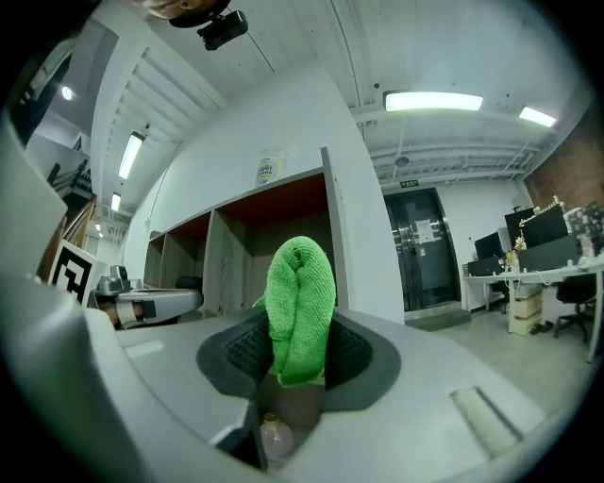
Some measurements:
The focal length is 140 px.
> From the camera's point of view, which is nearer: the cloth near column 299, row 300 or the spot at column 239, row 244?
the cloth near column 299, row 300
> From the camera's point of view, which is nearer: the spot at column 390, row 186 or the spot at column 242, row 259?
the spot at column 242, row 259
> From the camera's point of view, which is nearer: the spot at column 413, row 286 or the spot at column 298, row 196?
the spot at column 298, row 196
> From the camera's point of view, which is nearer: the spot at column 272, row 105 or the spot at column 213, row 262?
the spot at column 213, row 262
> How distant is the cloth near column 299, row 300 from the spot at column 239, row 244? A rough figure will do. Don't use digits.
two hundred ninety-six millimetres
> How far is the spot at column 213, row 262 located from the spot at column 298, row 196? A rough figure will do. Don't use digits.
two hundred thirteen millimetres
